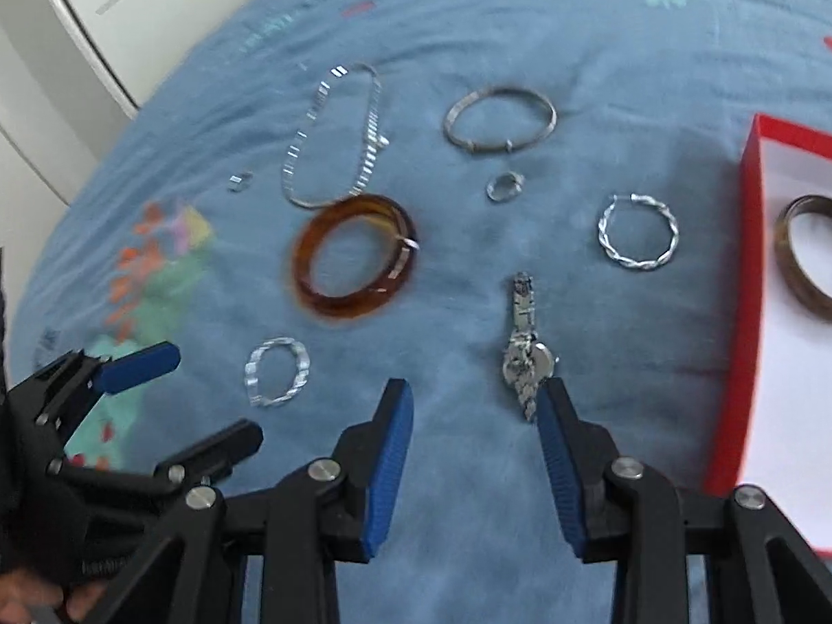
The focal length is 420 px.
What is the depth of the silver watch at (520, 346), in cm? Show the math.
Actual span: about 1.8 cm
Edges: (506, 345), (548, 350)
Apparent span = sqrt((548 - 506)^2 + (350 - 345)^2) = 42 px
Depth = focal length * actual span / apparent span = 420 * 1.8 / 42 = 18.0 cm
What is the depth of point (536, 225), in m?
0.205
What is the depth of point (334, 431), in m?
0.180
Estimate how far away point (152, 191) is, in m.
0.328
